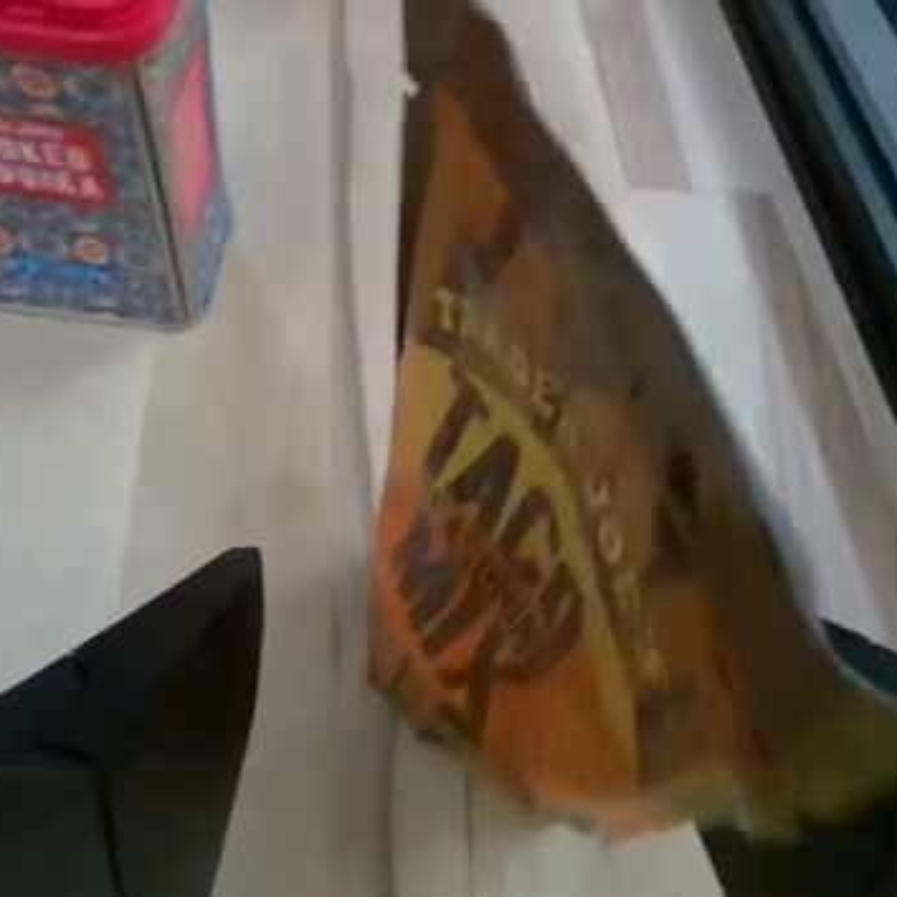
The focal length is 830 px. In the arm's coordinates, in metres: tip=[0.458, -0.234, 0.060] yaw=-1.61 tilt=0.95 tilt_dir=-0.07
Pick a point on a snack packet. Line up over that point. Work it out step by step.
Snack packet: at (594, 482)
Where the gripper would land: (464, 593)
Gap right in the image ≈ 0.007 m
Gap up in the image ≈ -0.006 m, ignoring height (the point only appears above the landing spot because of the viewpoint)
Image right, in the arm's axes = (cos(yaw), sin(yaw)) = (cos(-1.61), sin(-1.61)) = (-0.039, -0.999)
Image up, in the arm's axes = (-sin(yaw), cos(yaw)) = (0.999, -0.039)
Move = gap right × image right + gap up × image up = 0.007 × (-0.039, -0.999) + (-0.006) × (0.999, -0.039) = (-0.006, -0.007) m
Goal = tip + move = (0.458, -0.234) + (-0.006, -0.007) = (0.452, -0.241) m
Length of the move = √((-0.006)² + (-0.007)²) = 0.009 m
Lined up before the move (within 0.02 m)? 0.009 < 0.02, so yes
